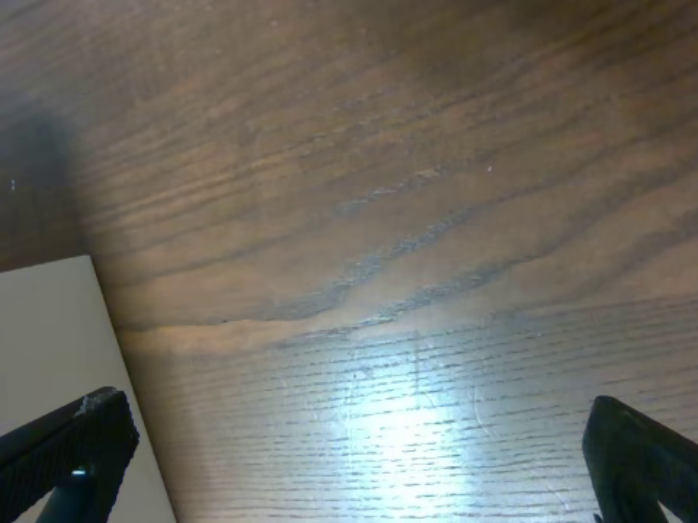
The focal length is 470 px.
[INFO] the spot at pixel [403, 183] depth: 20 cm
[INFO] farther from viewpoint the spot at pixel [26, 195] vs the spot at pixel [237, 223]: The spot at pixel [26, 195]
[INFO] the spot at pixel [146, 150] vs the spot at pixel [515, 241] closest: The spot at pixel [515, 241]
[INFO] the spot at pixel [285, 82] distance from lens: 21 cm
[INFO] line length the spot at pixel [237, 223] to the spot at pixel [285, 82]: 7 cm
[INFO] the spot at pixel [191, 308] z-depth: 24 cm
